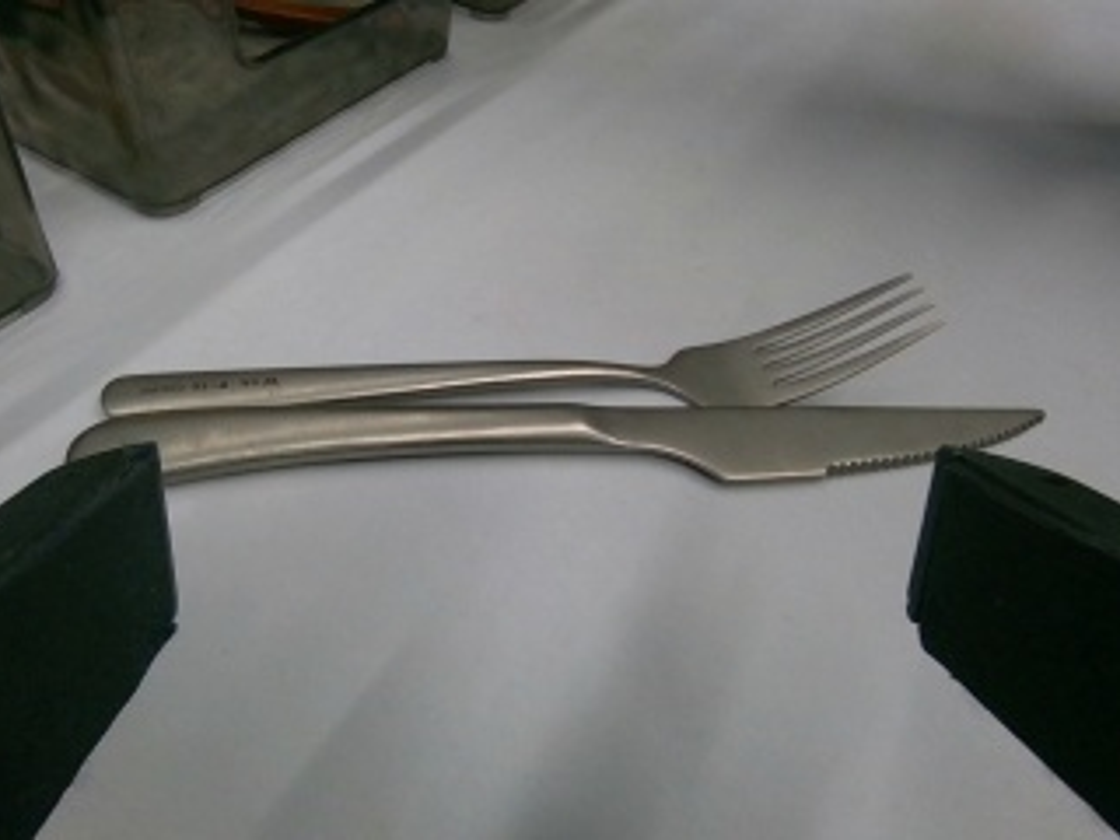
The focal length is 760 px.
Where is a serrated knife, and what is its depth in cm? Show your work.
Position in the image: (747, 446)
Edge pixels: (75, 444), (995, 444)
Apparent span = 995 - 75 = 920 px
Physical span ≈ 21.5 cm
Depth = focal length × physical span / apparent span = 760 × 21.5 / 920 = 17.8 cm
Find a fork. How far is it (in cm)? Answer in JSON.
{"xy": [775, 365], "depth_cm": 19.9}
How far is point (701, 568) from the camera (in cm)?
15.6
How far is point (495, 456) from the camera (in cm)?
17.0
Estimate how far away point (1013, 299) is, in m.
0.232
